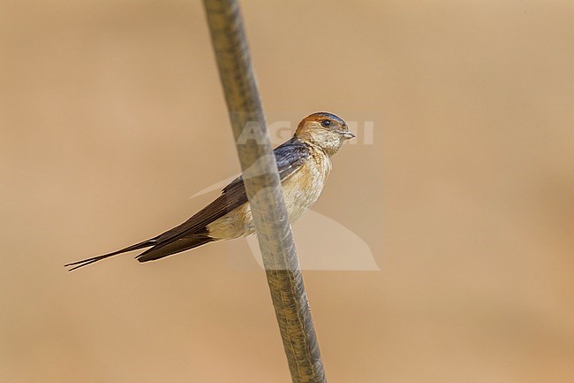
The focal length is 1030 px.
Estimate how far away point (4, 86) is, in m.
0.660
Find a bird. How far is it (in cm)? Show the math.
Location: (234, 202)
Edges: (70, 271), (353, 135)
Span in pixels = √((353 − 70)² + (271 − 135)²) = 314 px
True span ≈ 16.5 cm
Distance = focal length × true span / span in pixels = 1030 × 16.5 / 314 = 54.1 cm
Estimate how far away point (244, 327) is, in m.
0.698
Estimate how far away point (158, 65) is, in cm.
64.7
